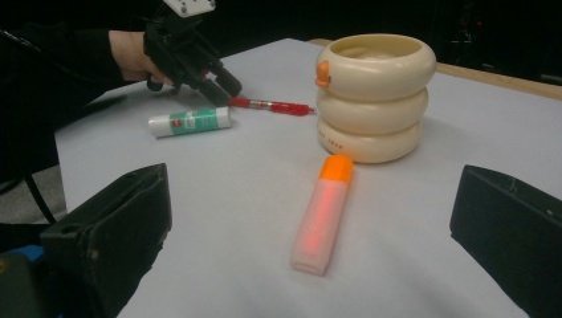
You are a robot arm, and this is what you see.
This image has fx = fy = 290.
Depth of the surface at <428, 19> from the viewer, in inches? 53.2 inches
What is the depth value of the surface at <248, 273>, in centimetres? 19.5 centimetres
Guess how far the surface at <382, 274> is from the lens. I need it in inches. 7.3 inches
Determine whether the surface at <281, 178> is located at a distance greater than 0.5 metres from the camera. no
